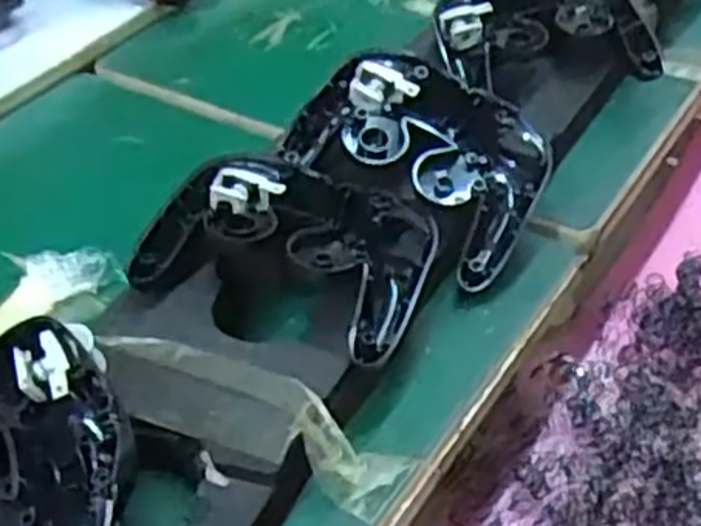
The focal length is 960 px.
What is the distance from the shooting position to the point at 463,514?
20.50 inches

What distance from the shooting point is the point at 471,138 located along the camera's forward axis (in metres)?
0.55

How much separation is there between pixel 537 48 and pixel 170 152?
0.802 feet

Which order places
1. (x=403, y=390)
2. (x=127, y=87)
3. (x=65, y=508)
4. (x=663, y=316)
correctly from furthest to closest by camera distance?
(x=127, y=87) → (x=663, y=316) → (x=403, y=390) → (x=65, y=508)

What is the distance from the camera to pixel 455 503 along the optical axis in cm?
52.3

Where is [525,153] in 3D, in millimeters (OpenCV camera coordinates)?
(100, -62, 548)

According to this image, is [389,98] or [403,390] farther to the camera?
[389,98]

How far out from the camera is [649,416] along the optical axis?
1.797 feet

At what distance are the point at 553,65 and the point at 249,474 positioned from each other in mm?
336

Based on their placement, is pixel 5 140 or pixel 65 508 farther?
pixel 5 140

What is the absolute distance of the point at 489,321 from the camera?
49.9 centimetres

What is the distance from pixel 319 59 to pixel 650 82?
0.24m

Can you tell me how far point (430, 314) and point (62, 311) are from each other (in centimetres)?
19.8

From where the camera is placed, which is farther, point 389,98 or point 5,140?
point 5,140

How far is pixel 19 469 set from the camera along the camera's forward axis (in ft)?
1.27

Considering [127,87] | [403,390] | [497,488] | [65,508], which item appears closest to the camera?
[65,508]

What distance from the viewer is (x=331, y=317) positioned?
0.47 metres

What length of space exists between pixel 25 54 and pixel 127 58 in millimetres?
82

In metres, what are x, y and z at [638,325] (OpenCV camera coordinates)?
(0.176, 0.038, 0.587)

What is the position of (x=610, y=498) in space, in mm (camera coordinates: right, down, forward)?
(136, 124, 504)

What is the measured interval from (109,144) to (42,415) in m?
0.27

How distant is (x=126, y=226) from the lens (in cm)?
59.3

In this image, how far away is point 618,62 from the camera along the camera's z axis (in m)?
0.60
